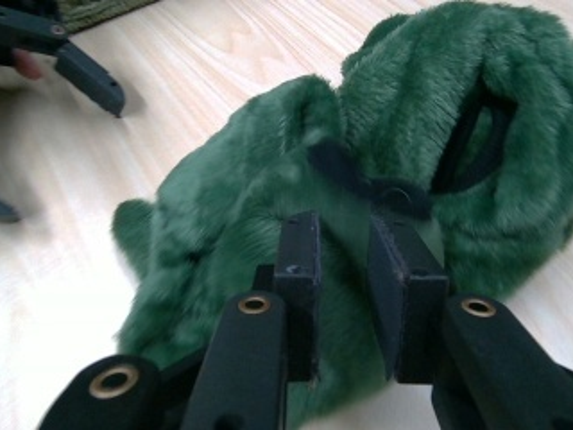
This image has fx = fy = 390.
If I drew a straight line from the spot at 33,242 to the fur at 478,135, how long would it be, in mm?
About 211 millimetres, straight-line.
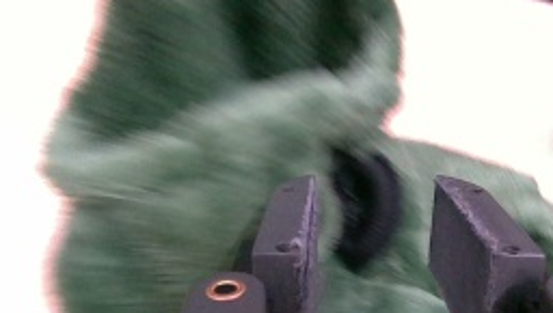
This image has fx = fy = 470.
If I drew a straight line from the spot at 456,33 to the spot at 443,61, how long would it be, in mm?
About 37 millimetres, straight-line.
